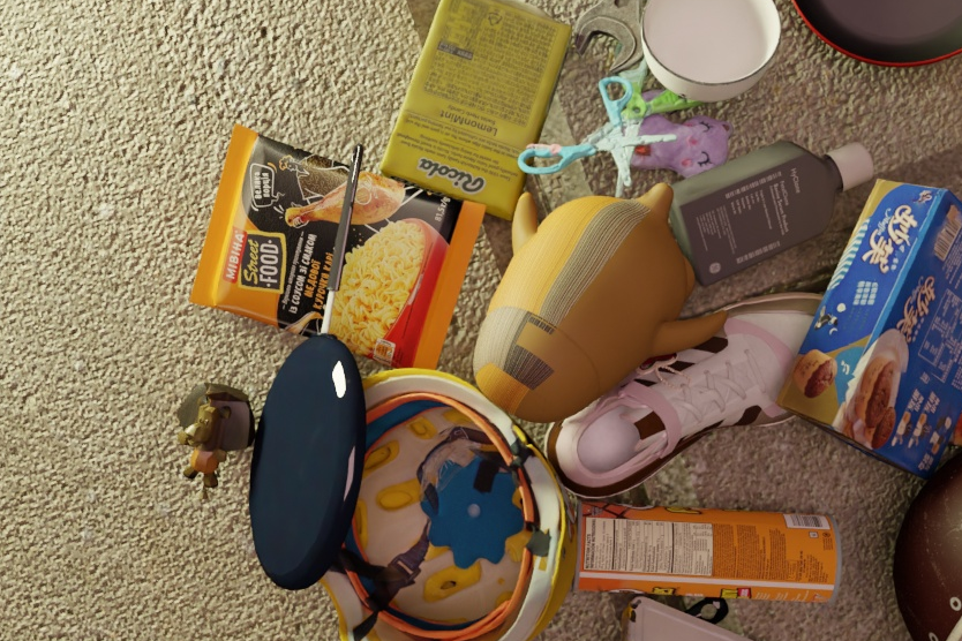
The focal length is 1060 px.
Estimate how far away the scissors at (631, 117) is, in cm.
90.3
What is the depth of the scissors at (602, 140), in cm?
87.5
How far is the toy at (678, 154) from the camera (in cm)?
92.3
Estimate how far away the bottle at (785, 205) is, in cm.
90.3
